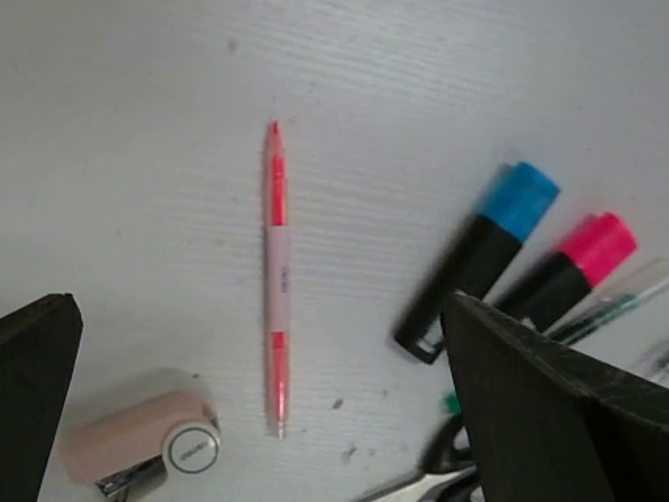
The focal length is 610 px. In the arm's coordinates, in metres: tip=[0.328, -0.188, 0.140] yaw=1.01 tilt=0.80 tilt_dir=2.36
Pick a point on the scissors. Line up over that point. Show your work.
Scissors: pixel (447, 480)
Going straight down, the gripper lands at: (210, 244)
Offset right in the picture ≈ 0.119 m
Offset up in the picture ≈ -0.126 m
Picture right, in the arm's axes = (cos(yaw), sin(yaw)) = (cos(1.01), sin(1.01)) = (0.532, 0.847)
Picture up, in the arm's axes = (-sin(yaw), cos(yaw)) = (-0.847, 0.532)
Move = offset right × picture right + offset up × picture up = 0.119 × (0.532, 0.847) + (-0.126) × (-0.847, 0.532) = (0.170, 0.034) m
Target = tip + move = (0.328, -0.188) + (0.170, 0.034) = (0.498, -0.154) m
Length of the move = √(0.170² + 0.034²) = 0.173 m
Already lined up (within 0.02 m)? 0.173 ≥ 0.02, so no
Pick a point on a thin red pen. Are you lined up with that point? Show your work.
Thin red pen: pixel (277, 235)
Going straight down, the gripper lands at: (210, 244)
Offset right in the picture ≈ 0.030 m
Offset up in the picture ≈ 0.003 m
Picture right, in the arm's axes = (cos(yaw), sin(yaw)) = (cos(1.01), sin(1.01)) = (0.532, 0.847)
Picture up, in the arm's axes = (-sin(yaw), cos(yaw)) = (-0.847, 0.532)
Move = offset right × picture right + offset up × picture up = 0.030 × (0.532, 0.847) + 0.003 × (-0.847, 0.532) = (0.013, 0.027) m
Target = tip + move = (0.328, -0.188) + (0.013, 0.027) = (0.341, -0.161) m
Length of the move = √(0.013² + 0.027²) = 0.030 m
Lined up (within 0.02 m)? 0.030 ≥ 0.02, so no
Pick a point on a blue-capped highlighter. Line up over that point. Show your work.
Blue-capped highlighter: pixel (518, 204)
Going straight down, the gripper lands at: (210, 244)
Offset right in the picture ≈ 0.141 m
Offset up in the picture ≈ 0.016 m
Picture right, in the arm's axes = (cos(yaw), sin(yaw)) = (cos(1.01), sin(1.01)) = (0.532, 0.847)
Picture up, in the arm's axes = (-sin(yaw), cos(yaw)) = (-0.847, 0.532)
Move = offset right × picture right + offset up × picture up = 0.141 × (0.532, 0.847) + 0.016 × (-0.847, 0.532) = (0.061, 0.128) m
Target = tip + move = (0.328, -0.188) + (0.061, 0.128) = (0.389, -0.060) m
Length of the move = √(0.061² + 0.128²) = 0.142 m
Already lined up (within 0.02 m)? 0.142 ≥ 0.02, so no
